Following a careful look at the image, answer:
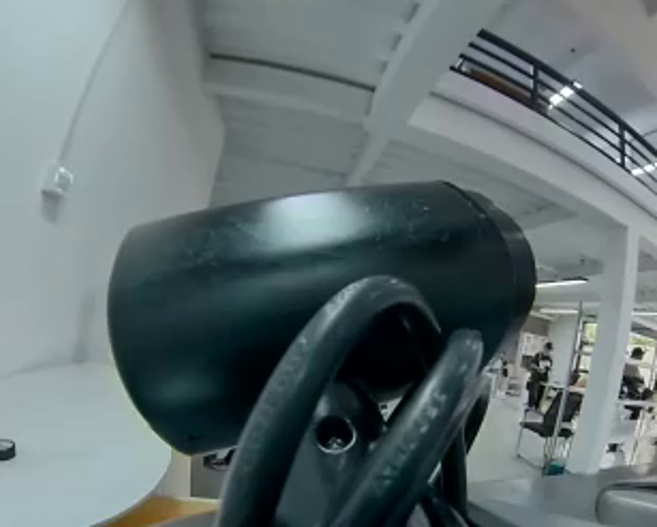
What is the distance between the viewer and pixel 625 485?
0.308 ft

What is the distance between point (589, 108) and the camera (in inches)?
104.35

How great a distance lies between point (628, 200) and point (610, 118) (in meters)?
0.99

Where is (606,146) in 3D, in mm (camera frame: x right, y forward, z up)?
(2769, 2682, 1381)

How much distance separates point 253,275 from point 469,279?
65mm

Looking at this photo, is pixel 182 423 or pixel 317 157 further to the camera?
pixel 317 157

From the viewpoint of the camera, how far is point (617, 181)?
2250 millimetres

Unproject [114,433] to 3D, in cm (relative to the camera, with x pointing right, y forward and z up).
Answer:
(-45.5, 55.1, -32.2)

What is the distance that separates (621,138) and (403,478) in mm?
4255

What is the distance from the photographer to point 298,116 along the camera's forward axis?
8.763 feet

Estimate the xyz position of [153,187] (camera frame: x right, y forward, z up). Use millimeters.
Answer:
(-938, 1706, 435)

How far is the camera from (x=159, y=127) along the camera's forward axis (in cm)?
162.6

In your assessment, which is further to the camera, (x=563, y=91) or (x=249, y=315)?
(x=563, y=91)

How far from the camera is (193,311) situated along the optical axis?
0.10 m

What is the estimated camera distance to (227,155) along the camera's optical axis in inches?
135.31

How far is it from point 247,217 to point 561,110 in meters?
3.59

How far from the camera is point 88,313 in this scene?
3.943 feet

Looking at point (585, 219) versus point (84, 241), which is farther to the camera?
point (585, 219)

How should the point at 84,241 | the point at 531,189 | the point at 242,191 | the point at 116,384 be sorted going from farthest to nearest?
the point at 242,191, the point at 531,189, the point at 84,241, the point at 116,384

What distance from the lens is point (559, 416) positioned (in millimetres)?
2652

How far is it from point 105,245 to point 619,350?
3811 mm

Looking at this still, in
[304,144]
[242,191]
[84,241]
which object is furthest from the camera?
[242,191]

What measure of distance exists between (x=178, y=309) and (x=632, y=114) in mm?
4411
